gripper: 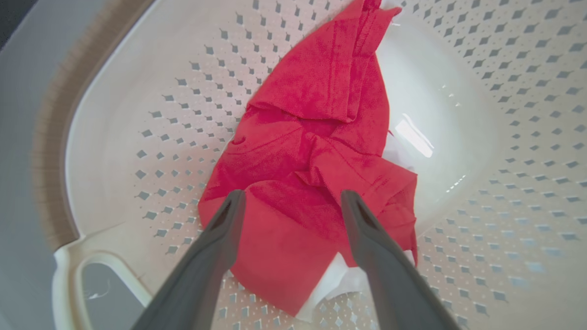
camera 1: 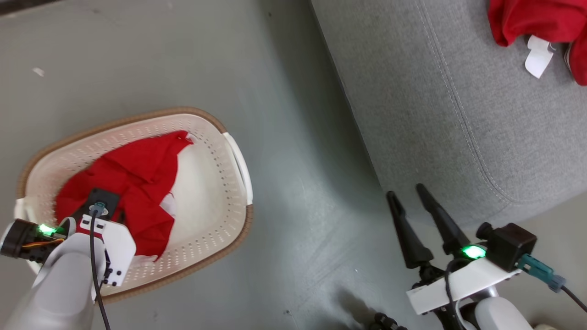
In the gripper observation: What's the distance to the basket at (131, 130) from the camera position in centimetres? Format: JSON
{"value_cm": 14.1}
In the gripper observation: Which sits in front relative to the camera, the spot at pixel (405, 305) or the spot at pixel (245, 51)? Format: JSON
{"value": "spot at pixel (405, 305)"}
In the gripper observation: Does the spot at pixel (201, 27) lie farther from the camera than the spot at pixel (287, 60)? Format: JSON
{"value": false}
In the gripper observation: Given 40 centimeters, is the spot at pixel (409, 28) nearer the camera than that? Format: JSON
{"value": true}
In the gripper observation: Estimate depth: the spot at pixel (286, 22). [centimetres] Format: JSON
{"value_cm": 15.8}
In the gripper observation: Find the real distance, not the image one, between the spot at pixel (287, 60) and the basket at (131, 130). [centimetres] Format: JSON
{"value_cm": 11.0}
